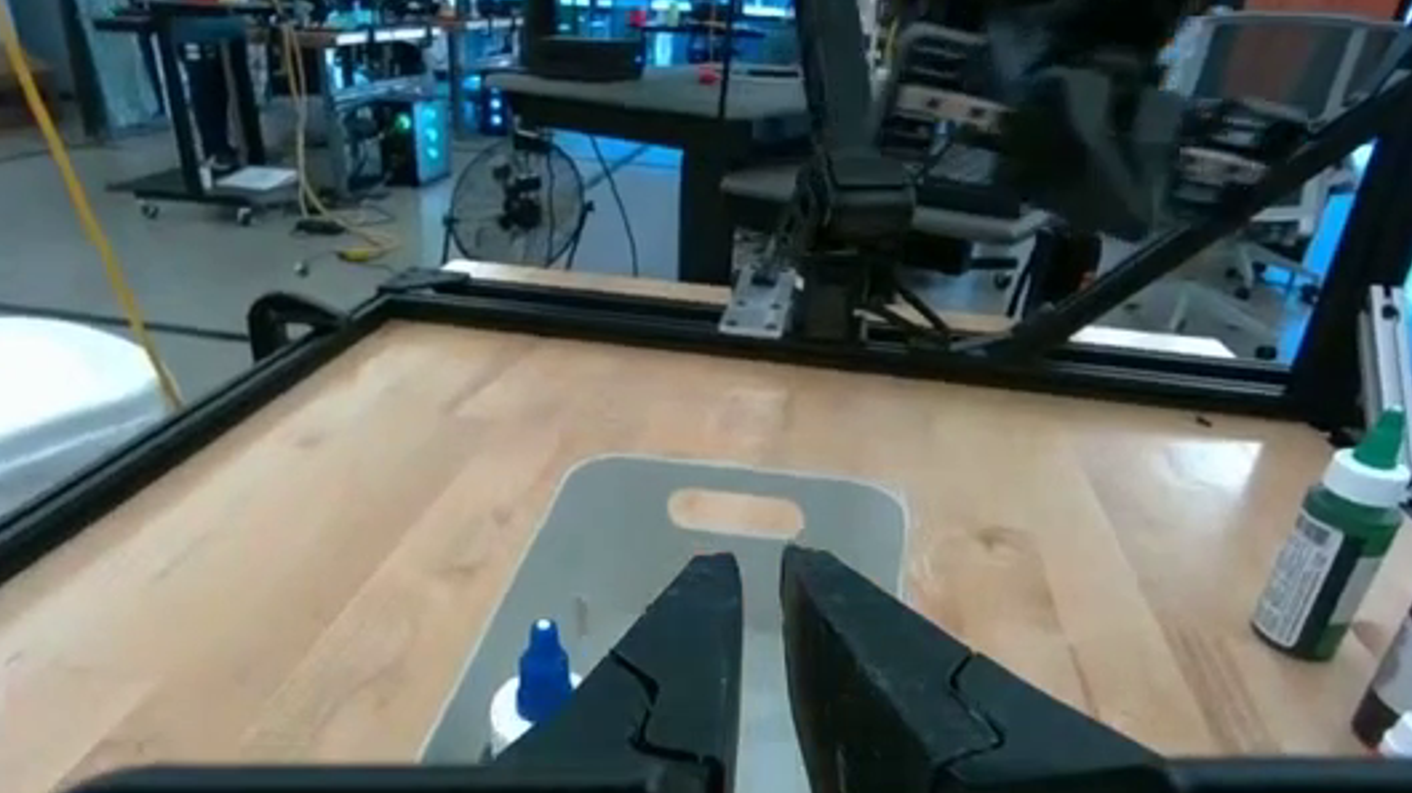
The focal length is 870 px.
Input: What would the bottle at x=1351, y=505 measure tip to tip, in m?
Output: Best guess, 0.117m.
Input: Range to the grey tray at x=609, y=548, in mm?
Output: Maybe 380mm.
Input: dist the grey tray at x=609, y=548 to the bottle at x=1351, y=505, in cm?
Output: 31.5cm
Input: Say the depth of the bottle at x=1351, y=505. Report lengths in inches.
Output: About 14.2in from the camera.
